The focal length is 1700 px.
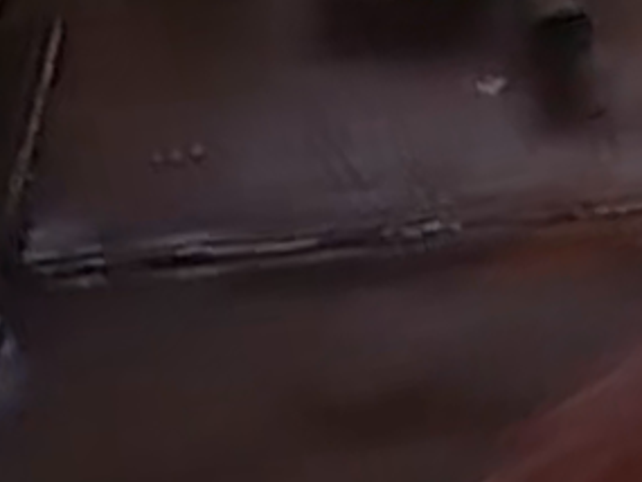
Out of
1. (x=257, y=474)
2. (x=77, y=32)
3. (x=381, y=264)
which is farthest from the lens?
(x=77, y=32)

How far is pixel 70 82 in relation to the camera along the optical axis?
78.4 centimetres

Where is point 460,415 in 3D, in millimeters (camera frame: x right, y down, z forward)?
(49, 62, 605)

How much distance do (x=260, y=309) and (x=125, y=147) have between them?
0.13m

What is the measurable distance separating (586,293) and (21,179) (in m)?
0.25

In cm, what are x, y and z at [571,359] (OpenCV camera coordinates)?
(9.1, 4.3, 61.7)

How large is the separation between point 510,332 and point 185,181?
166 mm

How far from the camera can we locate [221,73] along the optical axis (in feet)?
2.54

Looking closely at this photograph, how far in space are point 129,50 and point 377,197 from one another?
0.17m

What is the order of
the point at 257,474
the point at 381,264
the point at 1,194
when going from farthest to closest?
the point at 1,194 → the point at 381,264 → the point at 257,474

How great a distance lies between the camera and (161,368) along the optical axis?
63.0 centimetres

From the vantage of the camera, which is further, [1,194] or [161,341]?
[1,194]

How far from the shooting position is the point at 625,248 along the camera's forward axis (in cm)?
64.6

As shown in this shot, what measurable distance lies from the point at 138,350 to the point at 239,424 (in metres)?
0.05

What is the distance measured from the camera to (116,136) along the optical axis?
749 millimetres

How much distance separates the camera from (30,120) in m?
0.77

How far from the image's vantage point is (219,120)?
0.75 metres

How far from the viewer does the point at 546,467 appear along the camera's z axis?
12.67 inches

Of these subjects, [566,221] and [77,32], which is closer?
[566,221]

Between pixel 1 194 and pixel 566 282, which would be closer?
pixel 566 282

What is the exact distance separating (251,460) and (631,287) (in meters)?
0.15

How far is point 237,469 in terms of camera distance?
0.60 metres

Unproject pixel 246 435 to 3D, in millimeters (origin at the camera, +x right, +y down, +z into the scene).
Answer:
(-25, 68, 609)
